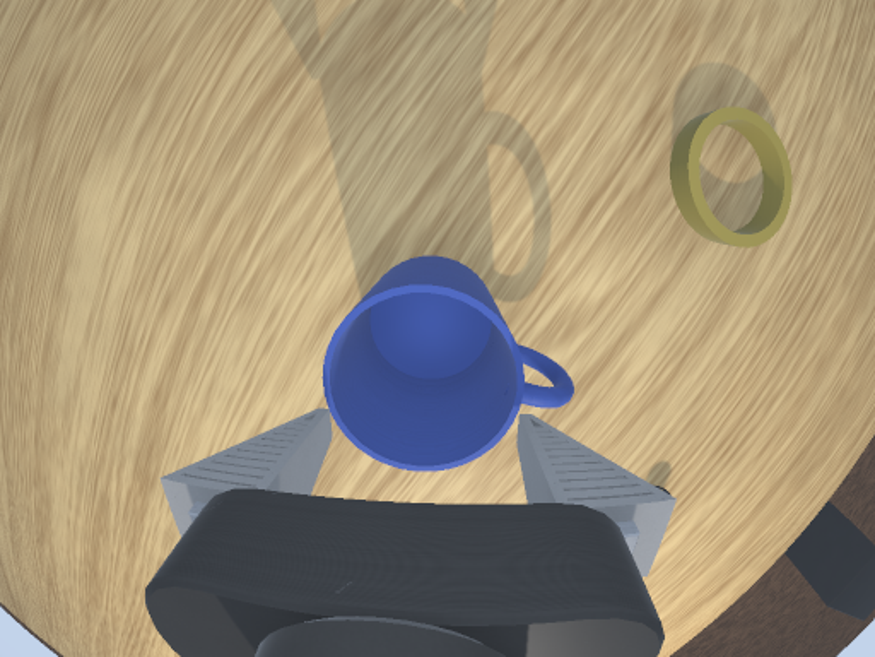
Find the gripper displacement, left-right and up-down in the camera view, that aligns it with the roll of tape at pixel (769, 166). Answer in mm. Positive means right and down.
[236, -130]
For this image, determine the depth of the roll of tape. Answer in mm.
230
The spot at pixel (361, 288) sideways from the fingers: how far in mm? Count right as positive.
-46
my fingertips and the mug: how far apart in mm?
110
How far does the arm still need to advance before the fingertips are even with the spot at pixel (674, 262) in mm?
116
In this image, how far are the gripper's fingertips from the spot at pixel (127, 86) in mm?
318
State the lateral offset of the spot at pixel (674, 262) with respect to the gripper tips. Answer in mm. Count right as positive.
160
